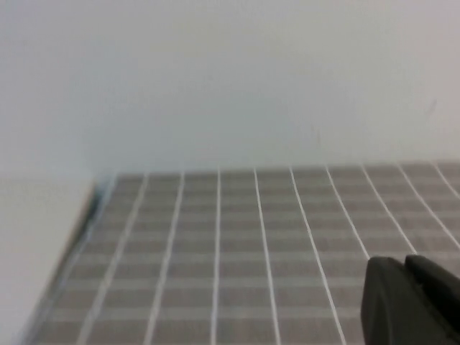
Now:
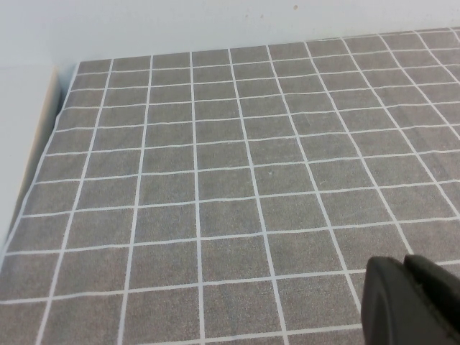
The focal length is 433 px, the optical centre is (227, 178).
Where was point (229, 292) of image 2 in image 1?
out of view
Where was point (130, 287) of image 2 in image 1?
out of view
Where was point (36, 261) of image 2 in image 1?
out of view
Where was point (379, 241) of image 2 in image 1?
out of view
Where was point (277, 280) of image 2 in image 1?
out of view
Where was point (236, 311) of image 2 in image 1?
out of view
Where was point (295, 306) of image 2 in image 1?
out of view
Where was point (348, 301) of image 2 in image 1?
out of view
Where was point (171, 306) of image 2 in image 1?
out of view
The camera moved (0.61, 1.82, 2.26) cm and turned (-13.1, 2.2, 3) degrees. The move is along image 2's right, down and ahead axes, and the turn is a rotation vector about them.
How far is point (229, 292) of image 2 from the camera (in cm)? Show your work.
In image 1: out of view, so can't triangulate
Estimated depth ≈ 28.7 cm
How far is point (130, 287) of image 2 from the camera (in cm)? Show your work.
In image 1: out of view, so can't triangulate
Estimated depth ≈ 29.2 cm
